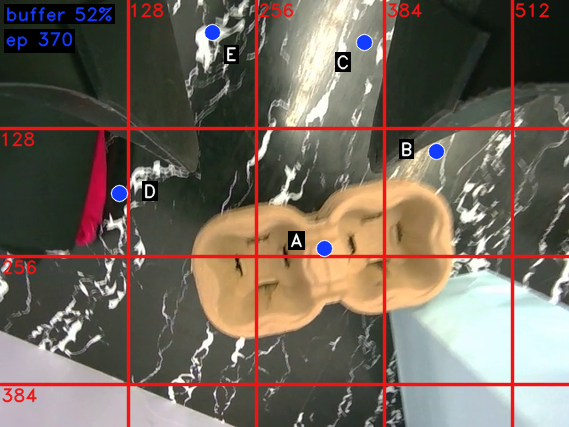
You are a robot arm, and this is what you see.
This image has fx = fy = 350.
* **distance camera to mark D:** 34.9 centimetres
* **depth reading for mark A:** 28.2 centimetres
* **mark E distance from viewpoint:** 33.6 centimetres
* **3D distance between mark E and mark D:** 18.4 centimetres
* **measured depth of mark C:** 34.2 centimetres
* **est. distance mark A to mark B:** 17.1 centimetres
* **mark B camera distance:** 35.6 centimetres
